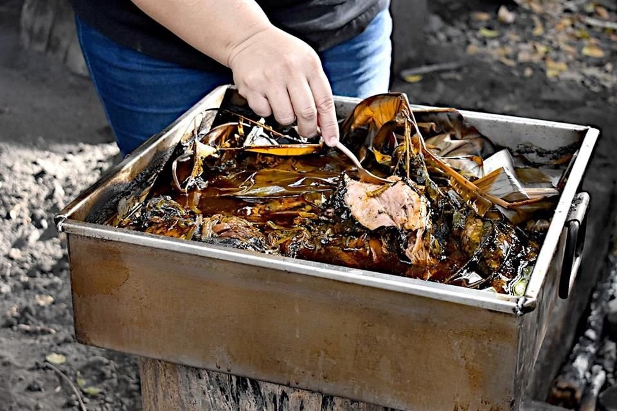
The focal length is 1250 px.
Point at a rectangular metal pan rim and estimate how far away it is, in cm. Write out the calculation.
Position in the image: (306, 268)
Opposite edges: (62, 227), (518, 304)
Size in pixels = √((518 - 62)² + (304 - 227)²) = 462 px
True size ≈ 45.3 cm
Distance = focal length · true size / size in pixels = 1250 · 45.3 / 462 = 122.6 cm
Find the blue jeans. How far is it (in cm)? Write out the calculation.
Position in the image: (181, 87)
Opposite edges: (96, 89), (389, 58)
Size in pixels = √((389 - 96)² + (89 - 58)²) = 295 px
True size ≈ 41.2 cm
Distance = focal length · true size / size in pixels = 1250 · 41.2 / 295 = 174.6 cm
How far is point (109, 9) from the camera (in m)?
1.664
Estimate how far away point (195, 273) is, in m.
1.269
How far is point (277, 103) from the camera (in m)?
1.361
